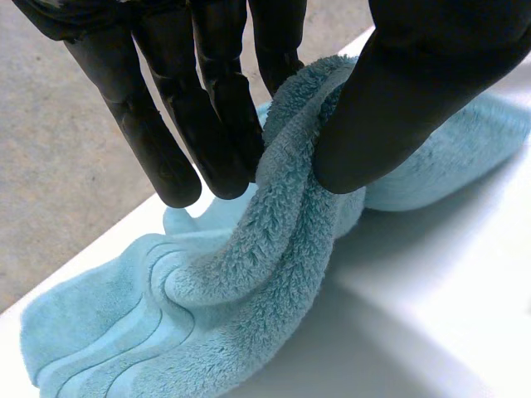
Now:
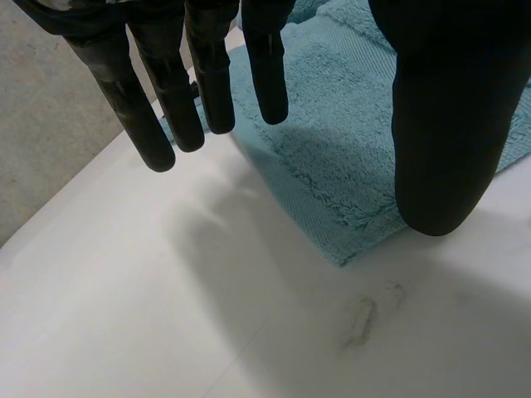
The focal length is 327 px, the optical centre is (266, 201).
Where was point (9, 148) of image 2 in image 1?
out of view
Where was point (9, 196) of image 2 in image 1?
out of view
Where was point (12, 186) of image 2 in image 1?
out of view
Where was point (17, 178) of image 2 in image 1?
out of view
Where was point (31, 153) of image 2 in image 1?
out of view
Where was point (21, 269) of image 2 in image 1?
out of view
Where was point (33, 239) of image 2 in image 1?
out of view
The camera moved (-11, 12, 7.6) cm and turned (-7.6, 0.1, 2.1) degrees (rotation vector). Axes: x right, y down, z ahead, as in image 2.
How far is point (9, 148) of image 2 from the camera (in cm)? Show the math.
In image 1: out of view, so can't triangulate
Depth by eye ≈ 52.4 cm
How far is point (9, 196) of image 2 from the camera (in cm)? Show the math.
In image 1: out of view, so can't triangulate
Depth by eye ≈ 54.5 cm
